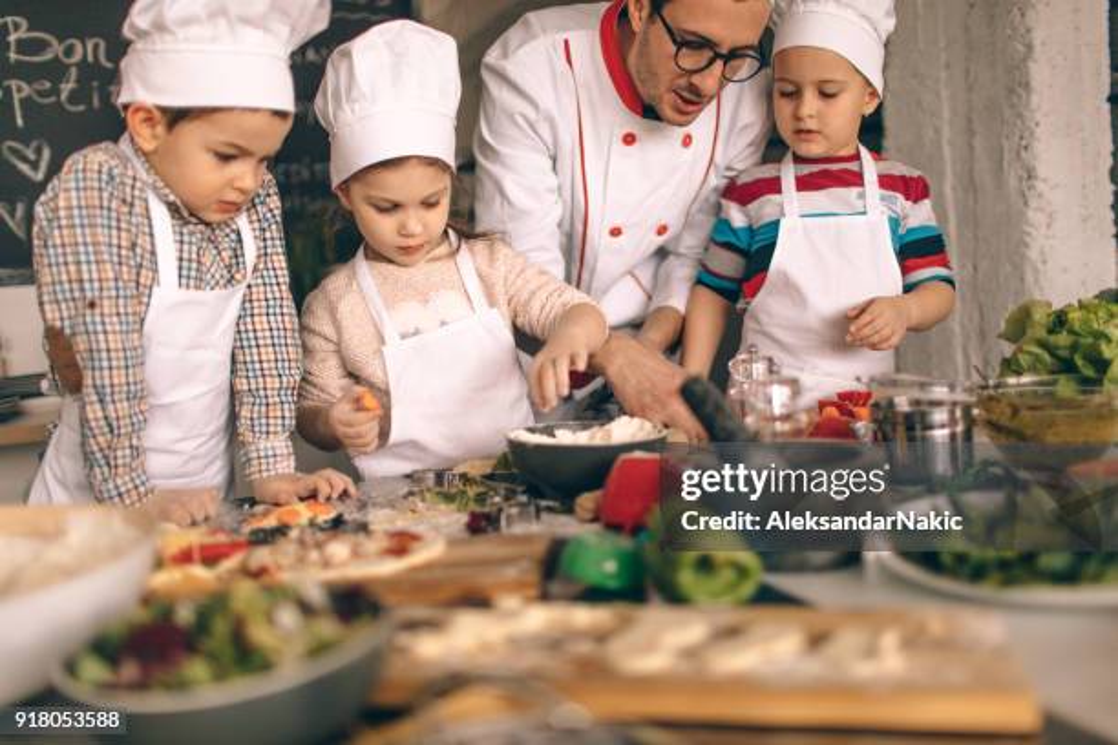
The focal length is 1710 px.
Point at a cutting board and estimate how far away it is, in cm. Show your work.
Position in the image: (782, 700)
Edge pixels: (382, 683), (1029, 689)
Size in the image = sqrt((1029 - 382)^2 + (689 - 683)^2) = 647 px
Physical size ≈ 44.7 cm
Distance from the camera = focal length * physical size / size in the image = 1710 * 44.7 / 647 = 118.1 cm
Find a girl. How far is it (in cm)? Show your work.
Position in the image: (422, 280)
Edge pixels: (382, 24), (452, 462)
Size in the image = sqrt((452 - 382)^2 + (462 - 24)^2) = 444 px
Physical size ≈ 56.5 cm
Distance from the camera = focal length * physical size / size in the image = 1710 * 56.5 / 444 = 217.6 cm
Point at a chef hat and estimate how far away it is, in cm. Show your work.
Position in the image: (390, 97)
Edge pixels: (331, 185), (446, 35)
Size in the image = sqrt((446 - 331)^2 + (185 - 35)^2) = 189 px
Physical size ≈ 23.1 cm
Distance from the camera = focal length * physical size / size in the image = 1710 * 23.1 / 189 = 209.0 cm
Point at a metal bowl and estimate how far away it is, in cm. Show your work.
Position in the image: (570, 459)
Edge pixels: (514, 466), (662, 448)
Size in the image = sqrt((662 - 514)^2 + (466 - 448)^2) = 149 px
Physical size ≈ 14.9 cm
Distance from the camera = focal length * physical size / size in the image = 1710 * 14.9 / 149 = 171.0 cm
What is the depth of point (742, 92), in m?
2.470
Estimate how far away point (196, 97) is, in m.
1.890
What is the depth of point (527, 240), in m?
2.373
